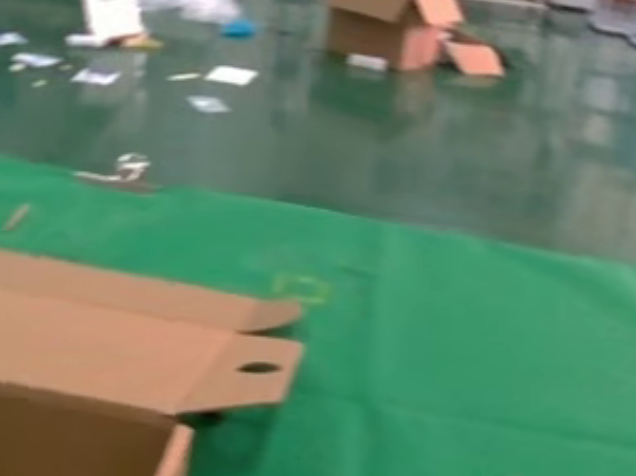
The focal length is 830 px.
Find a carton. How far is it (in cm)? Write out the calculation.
Pixel: (391, 24)
Edges: (330, 15), (443, 35)
Apparent size = sqrt((443 - 330)^2 + (35 - 15)^2) = 115 px
Physical size: about 59.2 cm
Distance = focal length * physical size / apparent size = 830 * 59.2 / 115 = 427.3 cm
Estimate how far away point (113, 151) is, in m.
2.886
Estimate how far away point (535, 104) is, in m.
4.051
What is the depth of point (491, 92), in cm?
415.7
